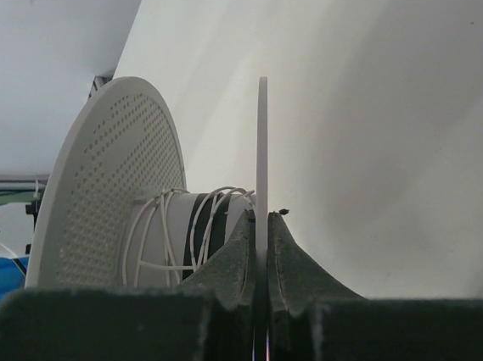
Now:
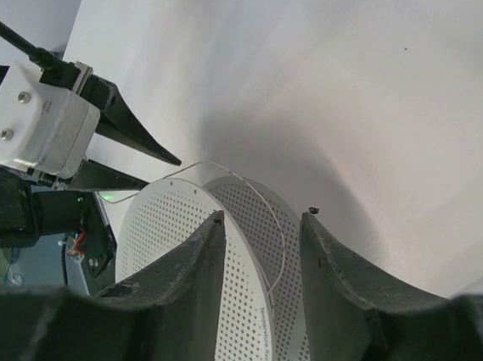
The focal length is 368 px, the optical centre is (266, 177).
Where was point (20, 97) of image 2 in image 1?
moved
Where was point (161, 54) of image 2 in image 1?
[214, 63]
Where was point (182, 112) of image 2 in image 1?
[236, 113]
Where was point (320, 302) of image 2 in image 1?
on the gripper
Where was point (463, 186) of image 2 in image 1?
out of view
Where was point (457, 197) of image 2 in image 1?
out of view
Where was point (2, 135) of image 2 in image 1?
moved
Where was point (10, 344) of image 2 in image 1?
on the gripper
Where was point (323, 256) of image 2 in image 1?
on the gripper
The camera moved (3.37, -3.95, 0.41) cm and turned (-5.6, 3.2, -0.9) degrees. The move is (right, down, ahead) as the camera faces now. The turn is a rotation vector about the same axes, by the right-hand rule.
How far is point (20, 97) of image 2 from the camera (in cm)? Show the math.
In image 1: it moved, so can't triangulate
Depth by eye ~ 18.4 cm
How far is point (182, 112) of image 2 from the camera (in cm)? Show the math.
In image 1: (236, 113)
Lens distortion: small
With the camera's turn undone = (236, 113) rotated by (5.6, -3.2, 0.9) degrees = (216, 74)
Disparity in y = 74 - 112 = -38 px
Pixels from centre = 74 - 177 = -103 px
Depth = (focal length * move down - pixels from centre * move ahead) / disparity = (368 * (-3.95) - (-103) * 0.41) / (-38) = (-1453.6 - (-42.23)) / (-38) = -1411.37 / (-38) = 37.1 cm
